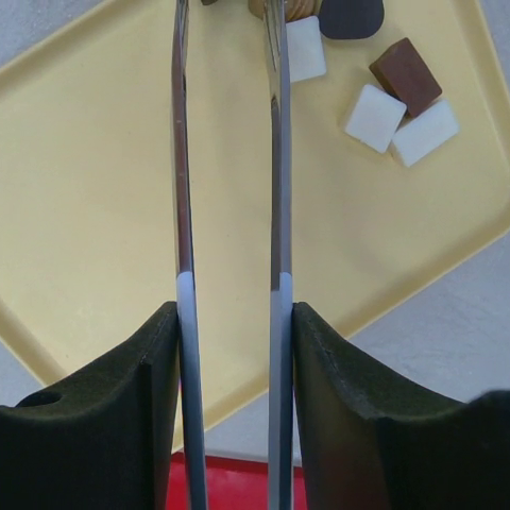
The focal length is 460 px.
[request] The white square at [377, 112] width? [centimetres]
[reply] 2.5
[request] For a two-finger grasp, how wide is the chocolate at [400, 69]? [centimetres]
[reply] 2.4
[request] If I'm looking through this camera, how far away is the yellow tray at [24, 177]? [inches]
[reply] 9.0
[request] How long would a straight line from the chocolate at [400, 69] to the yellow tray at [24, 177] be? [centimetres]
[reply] 19.8
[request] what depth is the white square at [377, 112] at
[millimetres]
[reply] 239
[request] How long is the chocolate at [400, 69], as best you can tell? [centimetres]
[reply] 3.7
